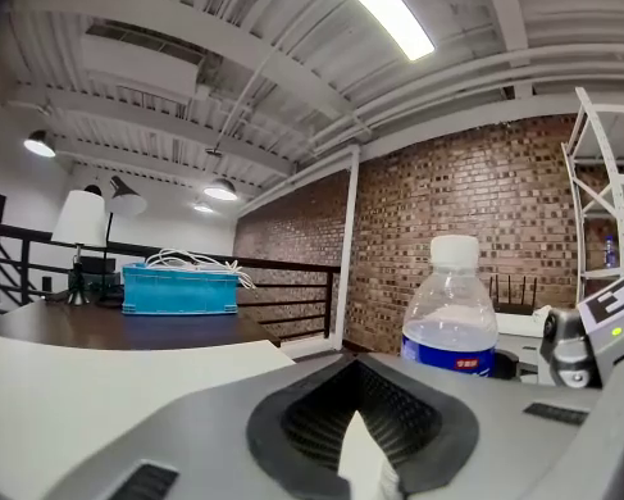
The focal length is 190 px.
Point 383,249 has a depth from the camera of 1.84 m.
Looking through the camera, point 409,100 is about 1.39 m away.
The distance from the camera to point 276,236 is 3.63 m.
The front-to-back separation from point 510,198 back to point 324,230 is 1.61 m.
From the viewpoint of this photo, point 244,210 is 4.96 m away.
